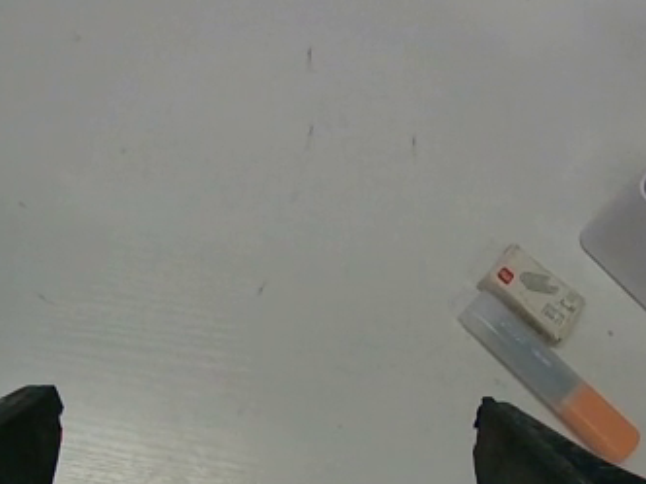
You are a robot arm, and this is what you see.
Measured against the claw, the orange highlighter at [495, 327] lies right.
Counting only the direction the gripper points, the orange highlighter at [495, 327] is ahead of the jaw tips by 0.188m.
